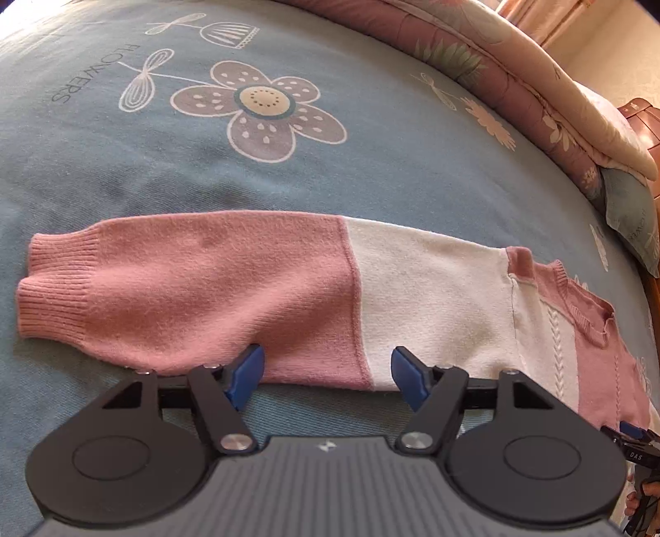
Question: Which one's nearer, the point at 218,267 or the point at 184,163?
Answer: The point at 218,267

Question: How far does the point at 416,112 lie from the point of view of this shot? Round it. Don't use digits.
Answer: Thirty-seven centimetres

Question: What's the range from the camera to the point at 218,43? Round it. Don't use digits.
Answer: Twenty-nine centimetres

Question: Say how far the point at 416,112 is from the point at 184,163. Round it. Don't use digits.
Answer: Thirty-two centimetres

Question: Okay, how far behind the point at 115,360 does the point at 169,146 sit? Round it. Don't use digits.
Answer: Seven centimetres

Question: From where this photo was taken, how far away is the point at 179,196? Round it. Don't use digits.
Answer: Nineteen centimetres

